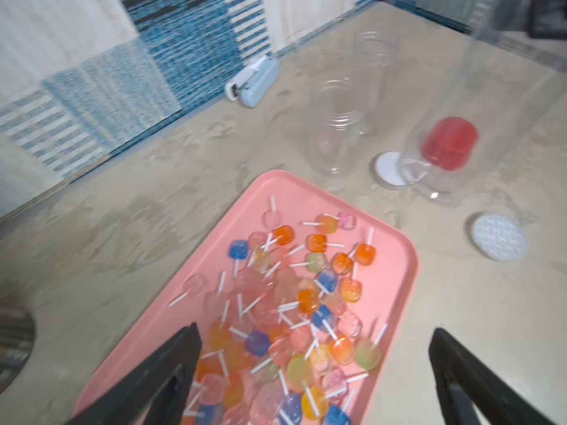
<question>hmm, the pink tray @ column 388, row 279... left of my hand or right? Tell me briefly.</question>
<answer>The pink tray? right.</answer>
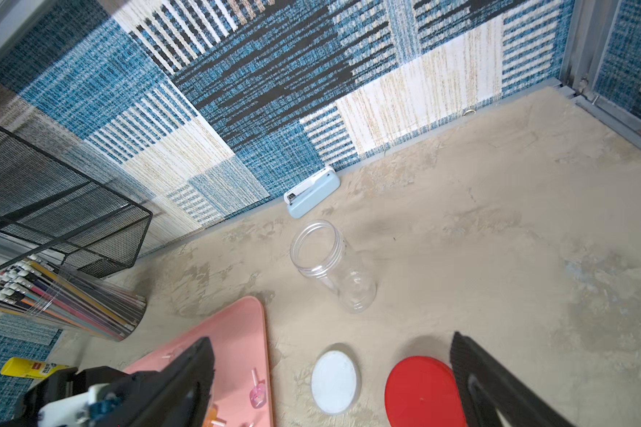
<question>hmm, the pink tray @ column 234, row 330... left of my hand or right? Tell me briefly.</question>
<answer>The pink tray? left.</answer>
